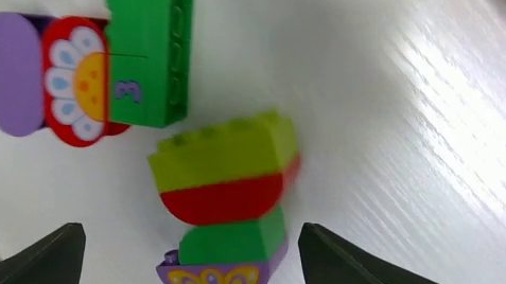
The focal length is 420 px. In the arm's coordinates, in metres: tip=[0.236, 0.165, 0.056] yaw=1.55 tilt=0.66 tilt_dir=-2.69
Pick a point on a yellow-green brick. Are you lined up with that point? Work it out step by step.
Yellow-green brick: at (241, 148)
Spot straight below the gripper: (221, 198)
Offset right in the picture ≈ 0.009 m
Offset up in the picture ≈ 0.022 m
Picture right, in the arm's axes = (cos(yaw), sin(yaw)) = (cos(1.55), sin(1.55)) = (0.021, 1.000)
Picture up, in the arm's axes = (-sin(yaw), cos(yaw)) = (-1.000, 0.021)
Move = offset right × picture right + offset up × picture up = 0.009 × (0.021, 1.000) + 0.022 × (-1.000, 0.021) = (-0.022, 0.009) m
New position = tip + move = (0.236, 0.165) + (-0.022, 0.009) = (0.214, 0.174) m
Distance to move = √((-0.022)² + 0.009²) = 0.024 m
Lined up (within 0.02 m)? 0.024 ≥ 0.02, so no
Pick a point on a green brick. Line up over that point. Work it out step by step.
Green brick: at (248, 241)
Spot straight below the gripper: (221, 198)
Offset right in the picture ≈ 0.013 m
Offset up in the picture ≈ -0.019 m
Picture right, in the arm's axes = (cos(yaw), sin(yaw)) = (cos(1.55), sin(1.55)) = (0.021, 1.000)
Picture up, in the arm's axes = (-sin(yaw), cos(yaw)) = (-1.000, 0.021)
Move = offset right × picture right + offset up × picture up = 0.013 × (0.021, 1.000) + (-0.019) × (-1.000, 0.021) = (0.019, 0.013) m
New position = tip + move = (0.236, 0.165) + (0.019, 0.013) = (0.255, 0.178) m
Distance to move = √(0.019² + 0.013²) = 0.023 m
Already lined up (within 0.02 m)? 0.023 ≥ 0.02, so no
